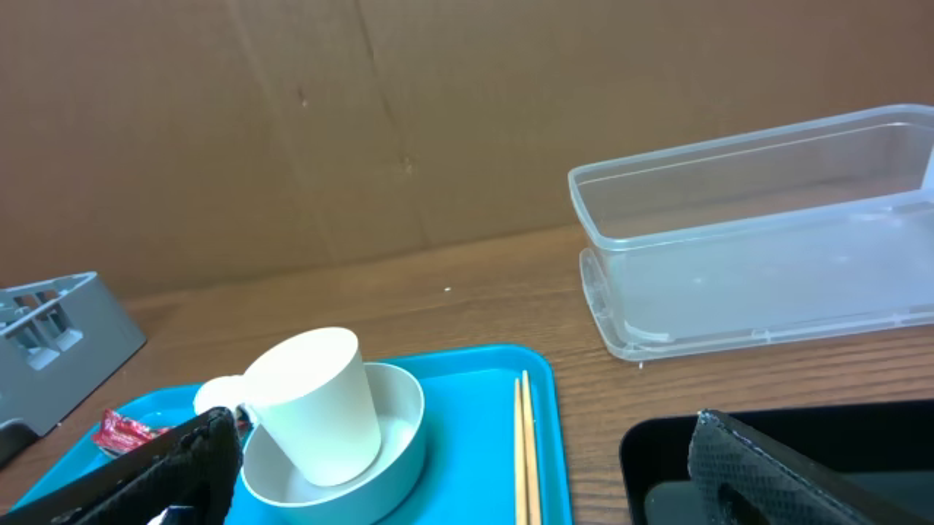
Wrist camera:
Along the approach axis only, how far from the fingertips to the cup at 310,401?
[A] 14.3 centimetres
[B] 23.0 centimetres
A
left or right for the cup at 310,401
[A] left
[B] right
A
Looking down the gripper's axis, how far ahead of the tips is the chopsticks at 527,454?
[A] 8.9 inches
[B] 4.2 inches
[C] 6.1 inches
C
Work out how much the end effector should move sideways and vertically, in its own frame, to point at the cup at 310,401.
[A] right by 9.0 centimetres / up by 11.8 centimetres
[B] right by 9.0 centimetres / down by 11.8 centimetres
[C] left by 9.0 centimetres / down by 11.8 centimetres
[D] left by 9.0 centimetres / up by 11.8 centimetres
C
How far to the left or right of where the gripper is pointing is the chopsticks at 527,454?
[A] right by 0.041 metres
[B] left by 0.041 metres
A
